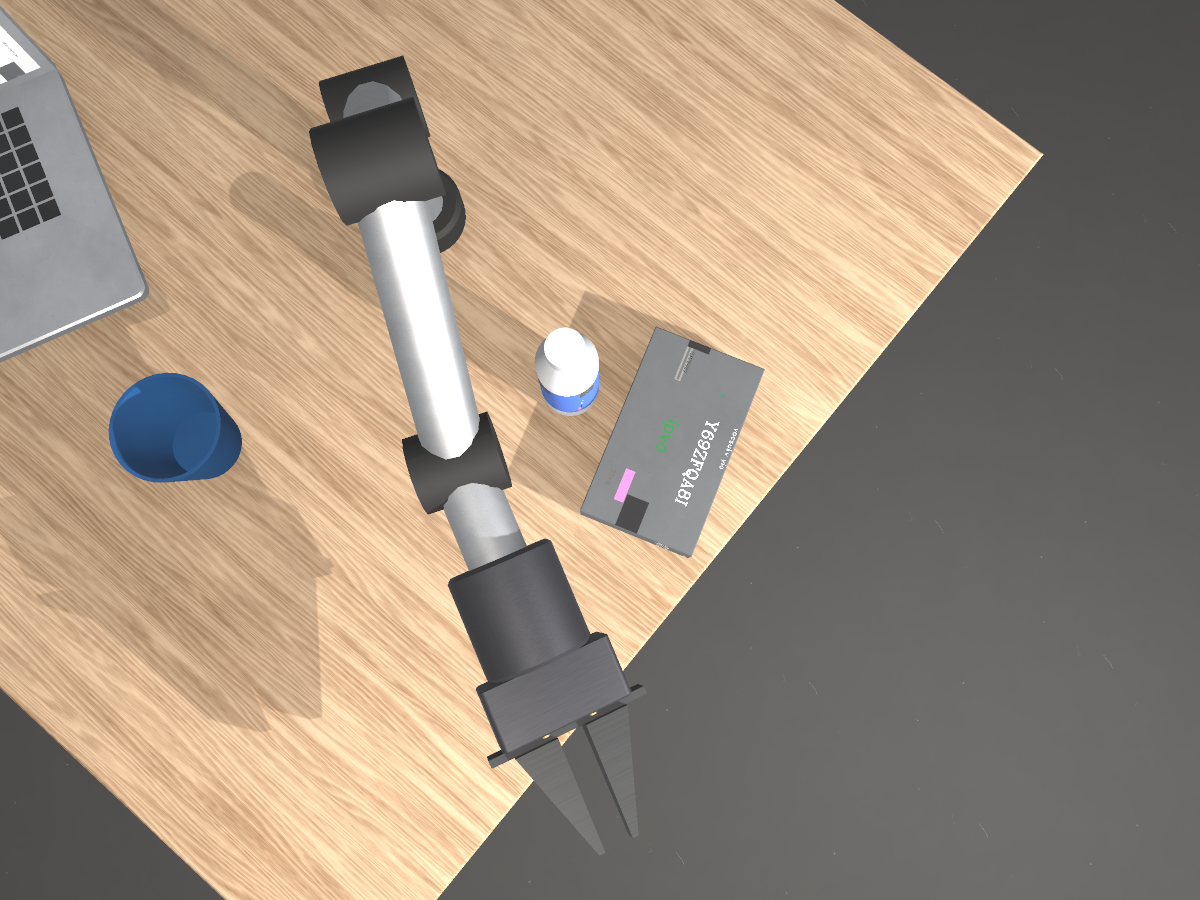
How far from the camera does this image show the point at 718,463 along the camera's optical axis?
0.765 metres

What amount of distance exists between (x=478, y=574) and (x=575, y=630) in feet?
0.240

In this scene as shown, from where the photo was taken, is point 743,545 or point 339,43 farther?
point 743,545

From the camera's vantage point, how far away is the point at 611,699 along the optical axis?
623mm

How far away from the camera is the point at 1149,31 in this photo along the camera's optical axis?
1.605 m

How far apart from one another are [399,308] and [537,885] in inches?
43.20

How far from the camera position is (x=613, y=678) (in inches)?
24.61

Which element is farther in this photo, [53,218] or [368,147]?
[53,218]

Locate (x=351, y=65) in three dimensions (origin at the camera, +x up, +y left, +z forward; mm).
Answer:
(348, 225, 862)

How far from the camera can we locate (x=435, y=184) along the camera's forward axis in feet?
1.715

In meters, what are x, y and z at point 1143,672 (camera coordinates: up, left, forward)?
(-0.336, -0.820, 1.435)

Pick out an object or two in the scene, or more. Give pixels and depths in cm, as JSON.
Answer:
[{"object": "cup", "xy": [173, 431], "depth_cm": 80.1}, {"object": "bottle", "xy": [568, 371], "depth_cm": 69.5}]

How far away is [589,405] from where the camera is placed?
0.798 m

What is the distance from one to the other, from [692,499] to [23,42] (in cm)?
68.7

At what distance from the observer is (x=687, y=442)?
0.768m

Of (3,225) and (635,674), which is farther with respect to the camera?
(635,674)

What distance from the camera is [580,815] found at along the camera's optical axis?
61.7 cm

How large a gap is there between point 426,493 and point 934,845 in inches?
44.46
